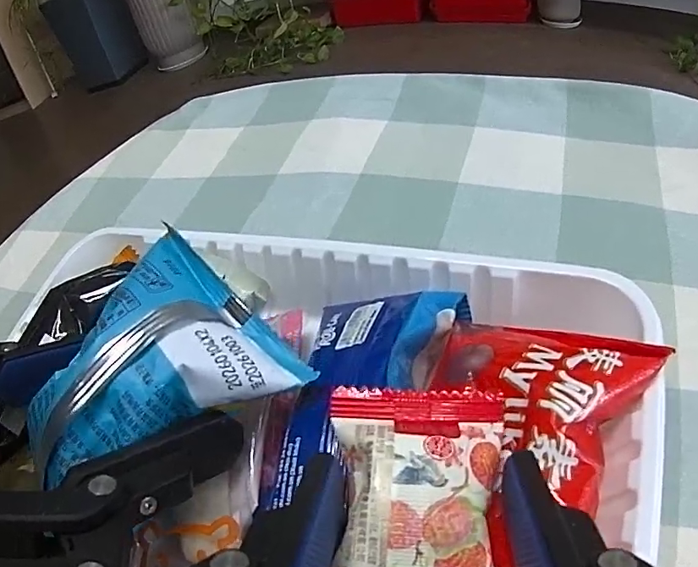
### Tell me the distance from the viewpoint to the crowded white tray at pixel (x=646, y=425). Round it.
About 12cm.

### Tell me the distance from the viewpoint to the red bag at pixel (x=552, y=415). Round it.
About 12cm.

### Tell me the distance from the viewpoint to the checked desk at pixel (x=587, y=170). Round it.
About 25cm.

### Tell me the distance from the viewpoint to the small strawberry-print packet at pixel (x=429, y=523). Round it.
About 11cm.

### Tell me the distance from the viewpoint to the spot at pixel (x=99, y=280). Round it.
About 20cm.

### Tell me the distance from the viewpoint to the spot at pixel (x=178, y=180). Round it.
About 33cm.

